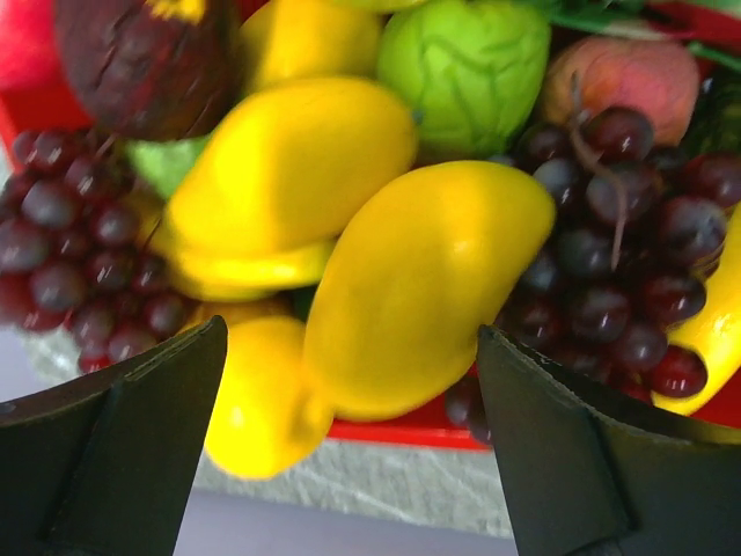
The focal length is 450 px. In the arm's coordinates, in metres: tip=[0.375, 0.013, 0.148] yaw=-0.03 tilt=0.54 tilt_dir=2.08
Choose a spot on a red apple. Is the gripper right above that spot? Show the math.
Red apple: at (29, 63)
Going straight down, the gripper lands at: (350, 334)
Gap right in the image ≈ -0.155 m
Gap up in the image ≈ 0.081 m
Image right, in the arm's axes = (cos(yaw), sin(yaw)) = (cos(-0.03), sin(-0.03)) = (1.000, -0.030)
Image up, in the arm's axes = (-sin(yaw), cos(yaw)) = (0.030, 1.000)
Move = gap right · image right + gap up · image up = -0.155 · (1.000, -0.030) + 0.081 · (0.030, 1.000) = (-0.153, 0.086) m
Target = tip + move = (0.375, 0.013) + (-0.153, 0.086) = (0.222, 0.099) m
Length of the move = √((-0.153)² + 0.086²) = 0.176 m
Lined up (within 0.02 m)? 0.176 ≥ 0.02, so no
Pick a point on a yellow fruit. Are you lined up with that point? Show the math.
Yellow fruit: at (425, 265)
Going straight down, the gripper lands at: (350, 334)
Gap right in the image ≈ 0.022 m
Gap up in the image ≈ 0.026 m
Image right, in the arm's axes = (cos(yaw), sin(yaw)) = (cos(-0.03), sin(-0.03)) = (1.000, -0.030)
Image up, in the arm's axes = (-sin(yaw), cos(yaw)) = (0.030, 1.000)
Move = gap right · image right + gap up · image up = 0.022 · (1.000, -0.030) + 0.026 · (0.030, 1.000) = (0.023, 0.025) m
Target = tip + move = (0.375, 0.013) + (0.023, 0.025) = (0.398, 0.038) m
Length of the move = √(0.023² + 0.025²) = 0.034 m
Lined up (within 0.02 m)? 0.034 ≥ 0.02, so no
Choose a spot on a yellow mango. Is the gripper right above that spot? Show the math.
Yellow mango: at (307, 147)
Going straight down, the gripper lands at: (350, 334)
Gap right in the image ≈ -0.023 m
Gap up in the image ≈ 0.055 m
Image right, in the arm's axes = (cos(yaw), sin(yaw)) = (cos(-0.03), sin(-0.03)) = (1.000, -0.030)
Image up, in the arm's axes = (-sin(yaw), cos(yaw)) = (0.030, 1.000)
Move = gap right · image right + gap up · image up = -0.023 · (1.000, -0.030) + 0.055 · (0.030, 1.000) = (-0.021, 0.056) m
Target = tip + move = (0.375, 0.013) + (-0.021, 0.056) = (0.354, 0.069) m
Length of the move = √((-0.021)² + 0.056²) = 0.060 m
Lined up (within 0.02 m)? 0.060 ≥ 0.02, so no
